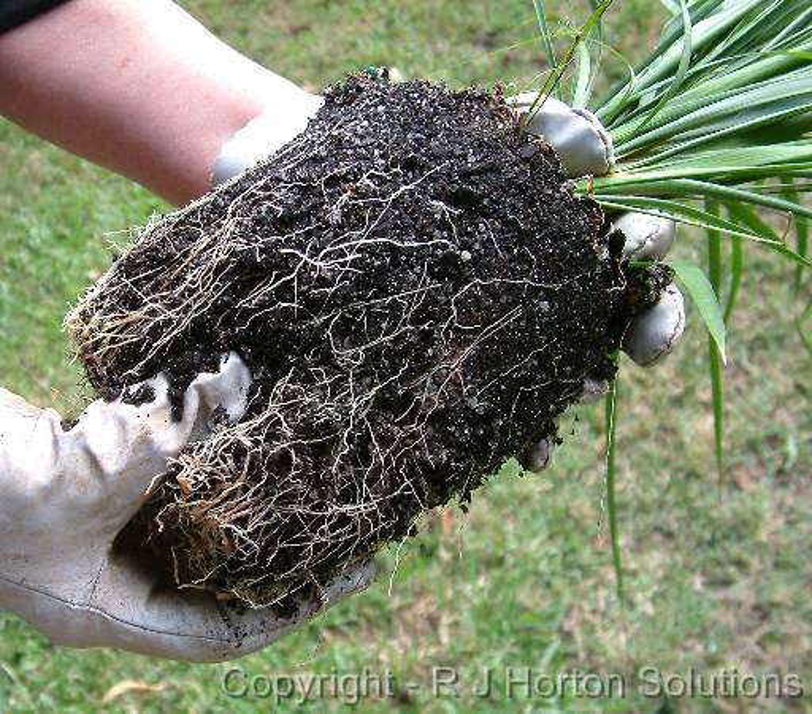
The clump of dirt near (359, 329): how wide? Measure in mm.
142mm
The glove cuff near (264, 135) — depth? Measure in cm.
66.7cm
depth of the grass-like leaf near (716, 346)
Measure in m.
0.662m
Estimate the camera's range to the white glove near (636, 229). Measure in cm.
63.8cm
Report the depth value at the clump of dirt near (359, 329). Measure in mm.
577mm
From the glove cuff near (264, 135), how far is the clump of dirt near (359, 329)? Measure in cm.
12.9cm
